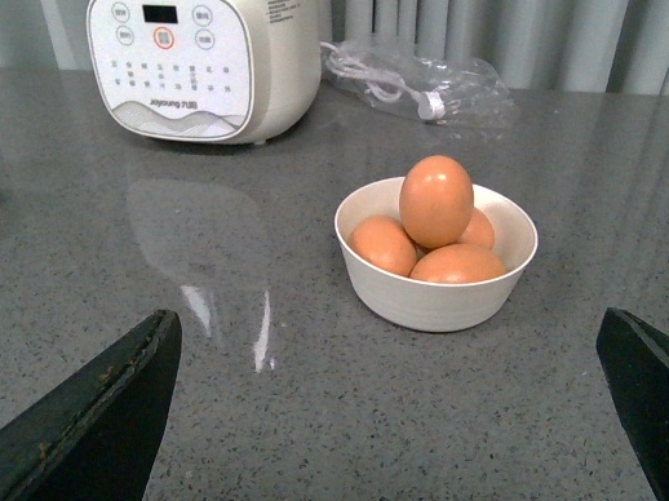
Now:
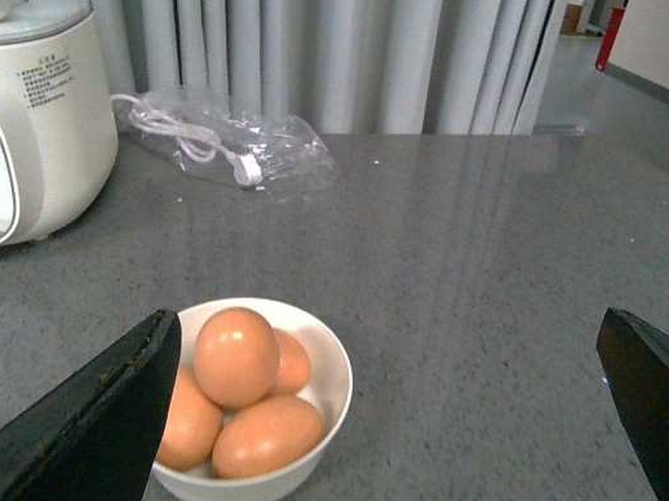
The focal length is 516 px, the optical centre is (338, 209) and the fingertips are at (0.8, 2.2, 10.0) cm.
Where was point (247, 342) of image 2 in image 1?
[450, 184]
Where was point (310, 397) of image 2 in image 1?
[494, 256]
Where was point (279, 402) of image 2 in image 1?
[469, 246]
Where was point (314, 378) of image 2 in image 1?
[497, 249]
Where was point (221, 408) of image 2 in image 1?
[418, 247]
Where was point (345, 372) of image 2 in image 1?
[530, 237]
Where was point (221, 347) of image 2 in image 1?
[425, 187]
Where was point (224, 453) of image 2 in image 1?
[420, 272]
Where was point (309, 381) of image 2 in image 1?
[492, 249]
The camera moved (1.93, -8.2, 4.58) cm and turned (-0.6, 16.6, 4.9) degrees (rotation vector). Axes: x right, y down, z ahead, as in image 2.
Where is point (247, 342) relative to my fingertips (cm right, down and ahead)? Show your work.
In image 1: (450, 184)
Lens distortion: small
Without the rotation = (450, 184) rotated by (0.6, -16.6, -4.9) degrees = (296, 176)
Parallax in y = 176 - 342 = -166 px
Pixels from centre = 176 - 209 = -33 px
Depth = (focal length * move down - pixels from centre * move ahead) / parallax = (516 * (-8.2) - (-33) * 4.58) / (-166) = (-4231.2 - (-151.14)) / (-166) = -4080.06 / (-166) = 24.6 cm
Right of the camera = (x - centre x) * depth / focal length = (247 - 338) * 24.6 / 516 = -4.3 cm
Down from the camera = (y - centre y) * depth / focal length = (342 - 209) * 24.6 / 516 = 6.3 cm
Offset = (right, down, depth) - fingertips = (-4.3, 6.3, 24.6) - (0.8, 2.2, 10.0) = (-5.1, 4.1, 14.6) cm
Would the fingertips close on that exact spot? no
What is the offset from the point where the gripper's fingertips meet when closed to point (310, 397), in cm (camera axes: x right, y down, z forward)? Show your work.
In image 1: (494, 256)
Lens distortion: small
Without the rotation = (494, 256) rotated by (0.6, -16.6, -4.9) degrees = (343, 242)
Parallax in y = 242 - 397 = -155 px
Pixels from centre = 242 - 209 = 33 px
Depth = (focal length * move down - pixels from centre * move ahead) / parallax = (516 * (-8.2) - 33 * 4.58) / (-155) = (-4231.2 - 151.14) / (-155) = -4382.34 / (-155) = 28.3 cm
Right of the camera = (x - centre x) * depth / focal length = (310 - 338) * 28.3 / 516 = -1.5 cm
Down from the camera = (y - centre y) * depth / focal length = (397 - 209) * 28.3 / 516 = 10.3 cm
Offset = (right, down, depth) - fingertips = (-1.5, 10.3, 28.3) - (0.8, 2.2, 10.0) = (-2.3, 8.1, 18.3) cm
Would the fingertips close on that exact spot? no
